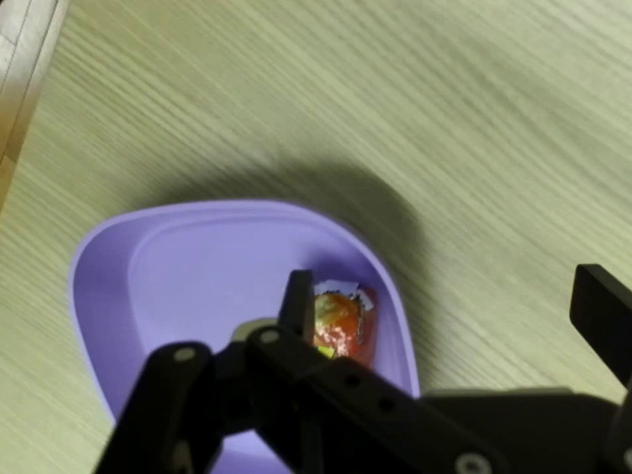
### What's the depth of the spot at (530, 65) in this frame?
18.1 cm

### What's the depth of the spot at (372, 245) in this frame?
23.0 cm

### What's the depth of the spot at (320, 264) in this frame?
24.1 cm

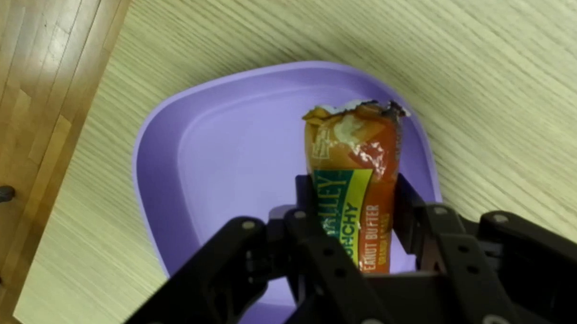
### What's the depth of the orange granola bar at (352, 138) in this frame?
14.0 cm

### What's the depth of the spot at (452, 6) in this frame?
17.4 cm

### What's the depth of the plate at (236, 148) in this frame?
23.1 cm

